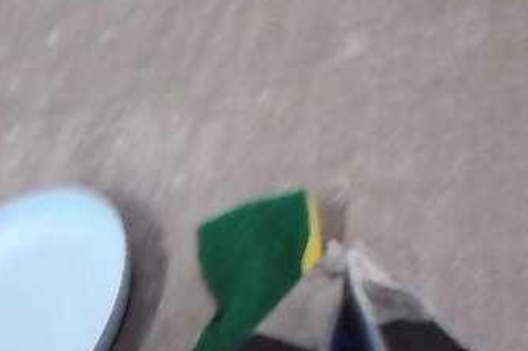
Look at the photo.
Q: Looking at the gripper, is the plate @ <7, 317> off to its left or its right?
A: I'd say left.
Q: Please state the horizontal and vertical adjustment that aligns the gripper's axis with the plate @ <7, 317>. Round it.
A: Go 22cm left and 20cm down.
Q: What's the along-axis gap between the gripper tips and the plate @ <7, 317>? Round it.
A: 28cm or so.
